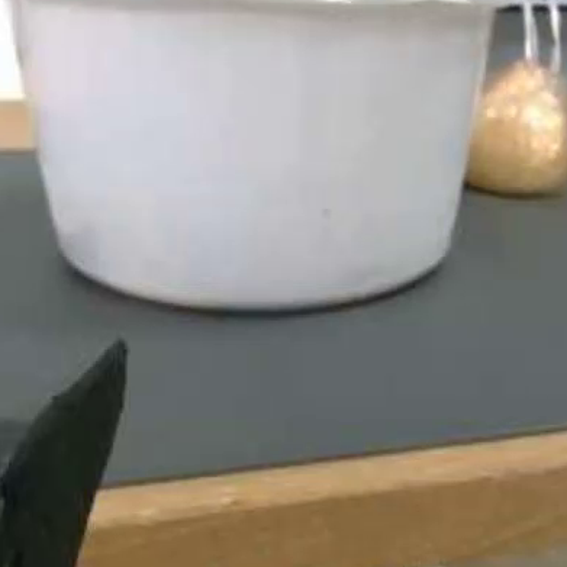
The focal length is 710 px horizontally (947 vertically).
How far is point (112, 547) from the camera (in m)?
0.198
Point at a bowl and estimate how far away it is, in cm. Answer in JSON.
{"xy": [253, 138], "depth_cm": 25.4}
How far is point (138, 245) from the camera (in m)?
0.279
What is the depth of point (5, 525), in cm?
9.0
